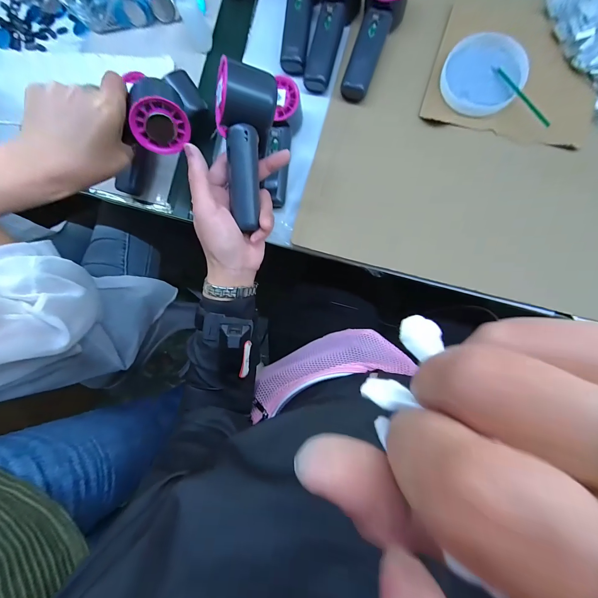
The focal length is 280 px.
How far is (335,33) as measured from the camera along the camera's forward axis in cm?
38.9

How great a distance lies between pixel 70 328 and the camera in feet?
1.336

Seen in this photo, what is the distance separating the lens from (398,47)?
0.398m

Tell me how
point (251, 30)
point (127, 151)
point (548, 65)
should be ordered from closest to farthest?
point (127, 151), point (548, 65), point (251, 30)

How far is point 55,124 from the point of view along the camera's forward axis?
0.806 feet

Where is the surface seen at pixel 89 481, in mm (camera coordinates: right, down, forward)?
(-313, 273, 425)

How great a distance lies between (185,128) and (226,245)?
137mm

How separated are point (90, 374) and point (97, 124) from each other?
476mm

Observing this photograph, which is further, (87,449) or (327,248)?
(87,449)

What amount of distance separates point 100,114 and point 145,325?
0.472 m

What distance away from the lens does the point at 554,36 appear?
37.5cm

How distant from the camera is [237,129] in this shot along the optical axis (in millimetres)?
282

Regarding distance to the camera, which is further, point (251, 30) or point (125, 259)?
point (125, 259)

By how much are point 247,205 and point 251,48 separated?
1.008 feet

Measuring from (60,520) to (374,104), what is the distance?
643 millimetres

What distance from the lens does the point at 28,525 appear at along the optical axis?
11.52 inches

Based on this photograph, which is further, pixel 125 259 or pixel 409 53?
pixel 125 259

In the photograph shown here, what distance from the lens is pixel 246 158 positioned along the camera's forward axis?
0.292m

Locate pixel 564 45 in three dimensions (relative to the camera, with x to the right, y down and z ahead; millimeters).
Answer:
(347, -330, 371)

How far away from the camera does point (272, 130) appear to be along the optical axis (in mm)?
379

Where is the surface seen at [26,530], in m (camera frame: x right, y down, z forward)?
(-0.277, 0.235, 0.289)

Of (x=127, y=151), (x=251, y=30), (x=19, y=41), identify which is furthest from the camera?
(x=19, y=41)

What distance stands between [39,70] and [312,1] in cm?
46.7
